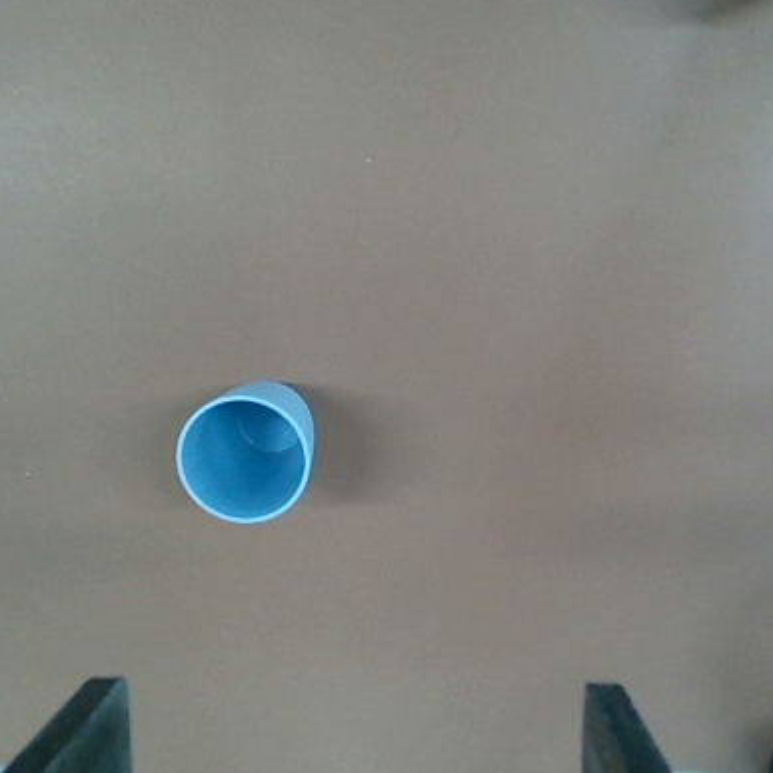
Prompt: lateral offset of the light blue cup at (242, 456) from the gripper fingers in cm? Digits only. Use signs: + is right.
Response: -10.6

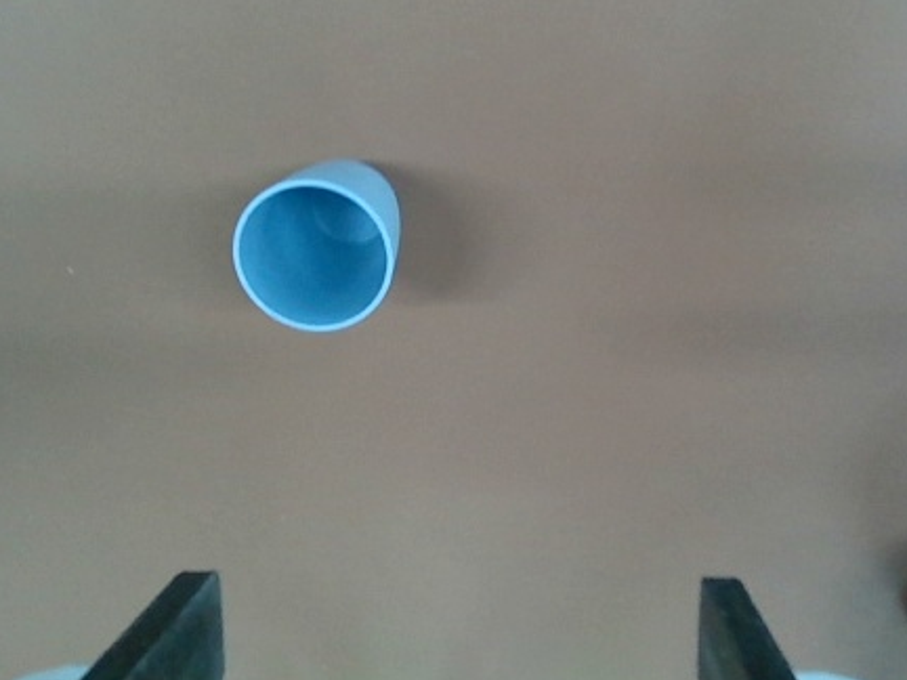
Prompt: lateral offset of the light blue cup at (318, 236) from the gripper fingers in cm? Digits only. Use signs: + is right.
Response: -10.9

